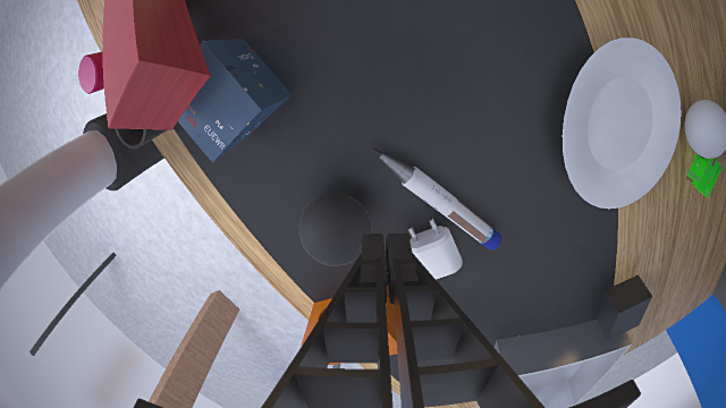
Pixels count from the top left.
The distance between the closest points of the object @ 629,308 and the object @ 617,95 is 142 millimetres.
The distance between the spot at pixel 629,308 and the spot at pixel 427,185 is 306 millimetres.
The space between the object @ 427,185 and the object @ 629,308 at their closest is 205 millimetres.
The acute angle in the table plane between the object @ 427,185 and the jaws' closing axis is 36°.
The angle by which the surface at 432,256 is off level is 0°.
